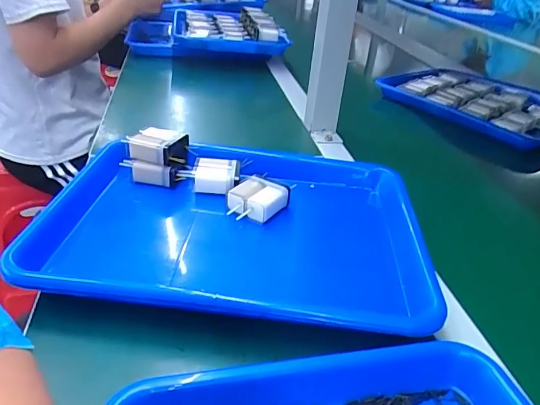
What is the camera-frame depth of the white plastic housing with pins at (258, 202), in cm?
44.9
